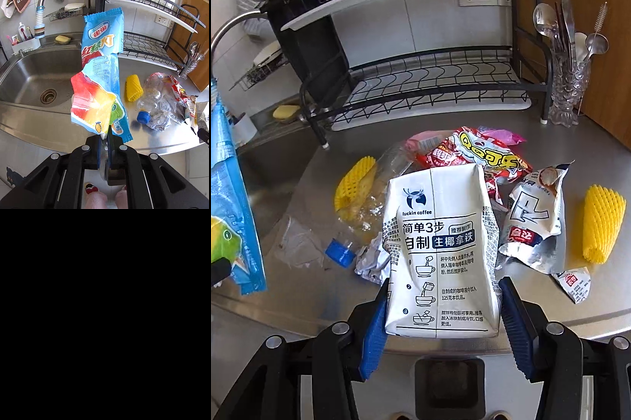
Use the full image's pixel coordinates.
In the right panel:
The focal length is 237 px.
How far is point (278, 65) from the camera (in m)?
0.318
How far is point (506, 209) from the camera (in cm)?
21.7
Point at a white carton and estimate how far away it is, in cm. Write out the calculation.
Location: (442, 250)
Endpoints: (388, 253), (497, 250)
Apparent size = sqrt((497 - 388)^2 + (253 - 250)^2) = 109 px
Physical size: about 5.0 cm
Distance from the camera = focal length * physical size / apparent size = 237 * 5.0 / 109 = 10.9 cm
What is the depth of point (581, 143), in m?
0.319
